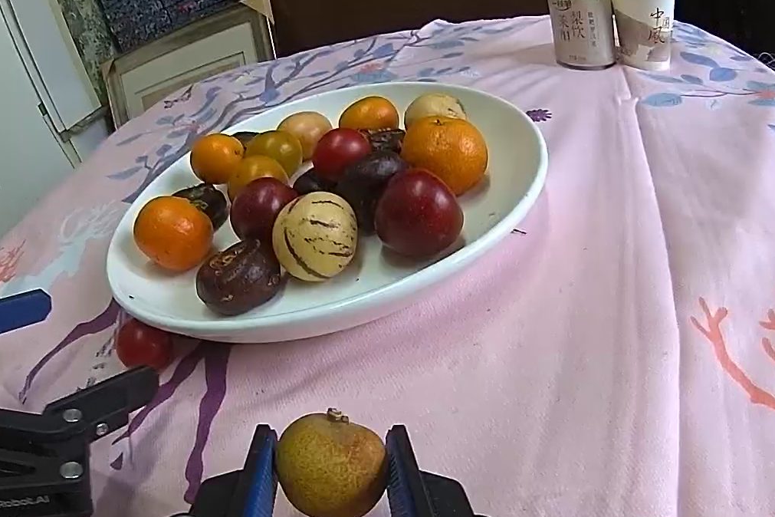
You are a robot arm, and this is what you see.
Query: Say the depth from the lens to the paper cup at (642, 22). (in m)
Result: roughly 0.296 m
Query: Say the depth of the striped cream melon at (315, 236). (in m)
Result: roughly 0.200 m
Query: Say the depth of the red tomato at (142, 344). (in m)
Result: roughly 0.214 m
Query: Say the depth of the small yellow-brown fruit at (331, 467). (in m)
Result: roughly 0.103 m
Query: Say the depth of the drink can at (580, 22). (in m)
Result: roughly 0.329 m
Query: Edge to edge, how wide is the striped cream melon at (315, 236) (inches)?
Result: roughly 1.5 in
